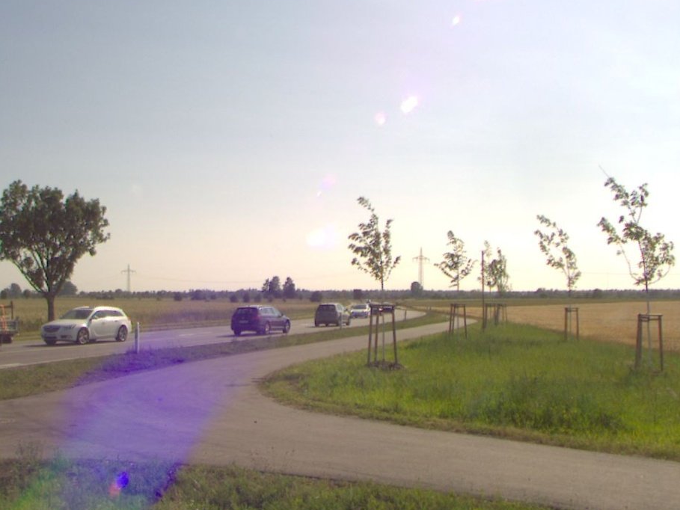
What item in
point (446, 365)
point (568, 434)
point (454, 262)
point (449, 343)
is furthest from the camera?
point (454, 262)

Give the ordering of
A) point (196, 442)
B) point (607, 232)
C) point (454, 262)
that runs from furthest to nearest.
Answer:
point (454, 262) > point (607, 232) > point (196, 442)

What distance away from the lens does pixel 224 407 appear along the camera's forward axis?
1259cm

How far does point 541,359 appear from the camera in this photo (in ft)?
91.0

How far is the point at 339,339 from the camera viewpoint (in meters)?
35.4

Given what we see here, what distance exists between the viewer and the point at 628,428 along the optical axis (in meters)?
11.8

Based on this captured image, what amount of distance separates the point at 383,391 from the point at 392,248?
699 cm

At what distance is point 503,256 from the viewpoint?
195ft

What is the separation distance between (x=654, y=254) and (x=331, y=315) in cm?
2871

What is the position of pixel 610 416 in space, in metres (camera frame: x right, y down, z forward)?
(4.06, 2.40, 11.95)

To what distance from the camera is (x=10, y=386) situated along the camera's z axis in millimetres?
13803

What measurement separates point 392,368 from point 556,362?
7.55m

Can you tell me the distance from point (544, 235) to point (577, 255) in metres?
1.84

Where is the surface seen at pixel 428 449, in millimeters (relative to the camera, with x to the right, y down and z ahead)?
(1108, 2401, 9587)

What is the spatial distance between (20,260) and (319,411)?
40709 mm

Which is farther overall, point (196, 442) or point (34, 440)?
point (196, 442)

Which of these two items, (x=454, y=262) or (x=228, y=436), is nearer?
(x=228, y=436)

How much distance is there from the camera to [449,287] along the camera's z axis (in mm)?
34548

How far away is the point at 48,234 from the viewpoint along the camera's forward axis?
149 feet

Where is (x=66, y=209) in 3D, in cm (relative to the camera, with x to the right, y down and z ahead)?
(-1782, -299, 4626)

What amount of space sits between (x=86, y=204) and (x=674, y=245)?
116 feet

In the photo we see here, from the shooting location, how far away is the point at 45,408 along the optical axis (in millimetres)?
11241

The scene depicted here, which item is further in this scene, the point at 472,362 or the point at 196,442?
the point at 472,362
